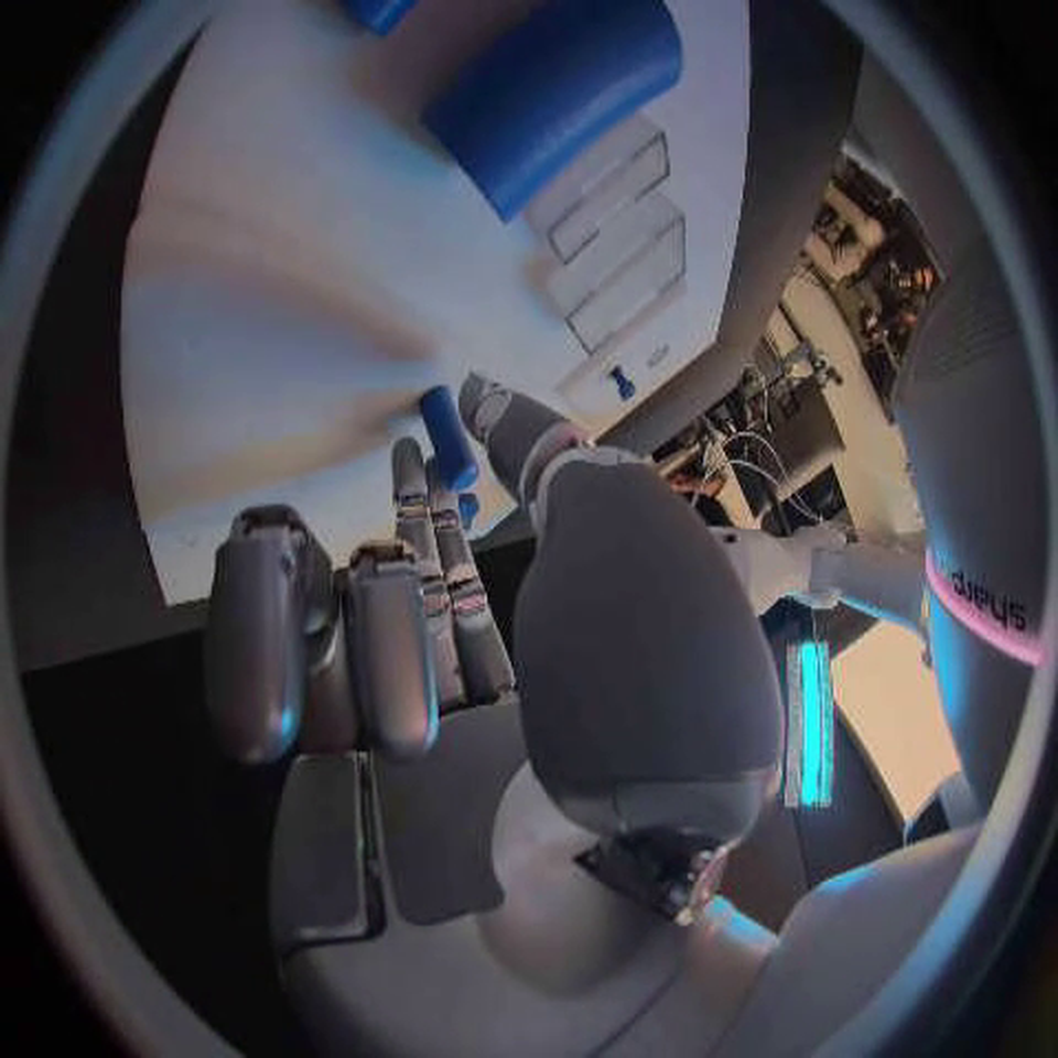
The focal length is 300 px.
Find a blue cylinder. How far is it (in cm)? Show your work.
Position in the image: (457, 463)
Opposite edges: (432, 390), (465, 489)
Apparent size = √((465 - 432)² + (489 - 390)²) = 104 px
Actual size ≈ 4.4 cm
Depth = focal length × actual size / apparent size = 300 × 4.4 / 104 = 12.7 cm
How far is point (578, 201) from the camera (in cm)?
8.0
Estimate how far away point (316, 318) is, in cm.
7.8
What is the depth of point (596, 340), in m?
0.145
